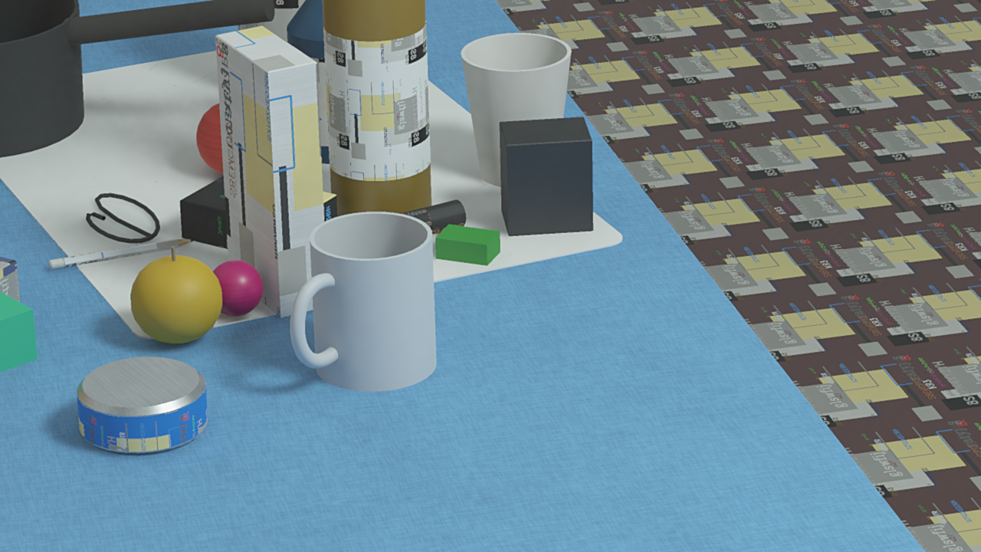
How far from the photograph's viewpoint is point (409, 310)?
236.9 cm

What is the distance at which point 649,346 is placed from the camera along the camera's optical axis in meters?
2.439

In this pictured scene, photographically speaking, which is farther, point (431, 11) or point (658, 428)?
point (431, 11)

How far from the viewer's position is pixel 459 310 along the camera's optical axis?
2.501 metres

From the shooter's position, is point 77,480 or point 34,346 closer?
point 77,480

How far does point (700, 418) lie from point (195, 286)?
14.38 inches

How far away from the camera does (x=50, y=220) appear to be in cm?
266.5

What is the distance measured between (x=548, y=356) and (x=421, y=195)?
0.840 feet

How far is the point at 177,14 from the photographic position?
2761mm

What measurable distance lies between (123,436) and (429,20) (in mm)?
847

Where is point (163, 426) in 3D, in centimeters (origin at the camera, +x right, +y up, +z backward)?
(-21.3, -9.8, -229.6)

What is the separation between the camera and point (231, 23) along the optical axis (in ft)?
9.033

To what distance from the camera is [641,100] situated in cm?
514.1

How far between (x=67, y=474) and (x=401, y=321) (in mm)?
251

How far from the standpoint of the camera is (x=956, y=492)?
13.121 feet

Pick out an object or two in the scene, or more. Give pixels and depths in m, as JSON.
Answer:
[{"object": "can", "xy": [142, 405], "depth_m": 2.292}, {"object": "mug", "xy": [369, 302], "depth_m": 2.357}]

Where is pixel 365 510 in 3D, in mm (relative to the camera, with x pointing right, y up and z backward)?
(-79, -148, -2227)

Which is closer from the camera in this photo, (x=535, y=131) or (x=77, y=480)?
(x=77, y=480)
